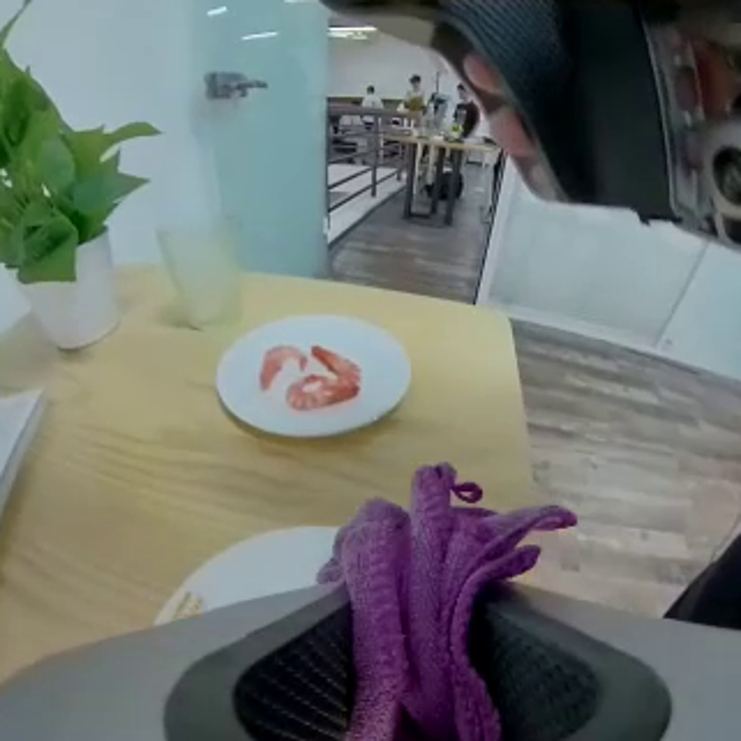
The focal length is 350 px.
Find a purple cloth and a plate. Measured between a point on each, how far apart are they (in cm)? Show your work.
Purple cloth: at (428, 712), depth: about 7.8 cm
Plate: at (382, 363), depth: about 28.0 cm
Offset in the image plane: about 12.5 cm
Depth offset = 28.0 - 7.8 = 20.2 cm
Total distance = sqrt(offset in the image plane^2 + depth offset^2) = sqrt(12.5^2 + 20.2^2) = 23.8 cm
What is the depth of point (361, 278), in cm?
204.0
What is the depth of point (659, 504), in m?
1.085
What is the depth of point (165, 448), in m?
0.203
